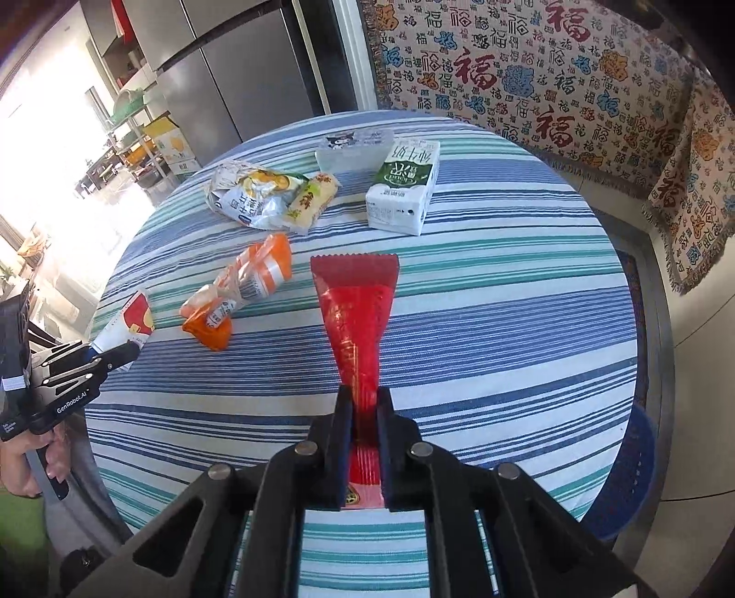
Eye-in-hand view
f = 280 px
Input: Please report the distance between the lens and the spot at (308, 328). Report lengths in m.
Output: approximately 0.205 m
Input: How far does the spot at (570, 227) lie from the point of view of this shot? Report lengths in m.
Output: approximately 0.216 m
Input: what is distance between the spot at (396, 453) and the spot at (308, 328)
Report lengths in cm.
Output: approximately 14.1 cm
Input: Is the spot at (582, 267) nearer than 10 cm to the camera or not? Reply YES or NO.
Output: NO
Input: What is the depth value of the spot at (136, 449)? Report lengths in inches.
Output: approximately 6.8 in
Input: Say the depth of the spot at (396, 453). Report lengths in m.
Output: approximately 0.078 m
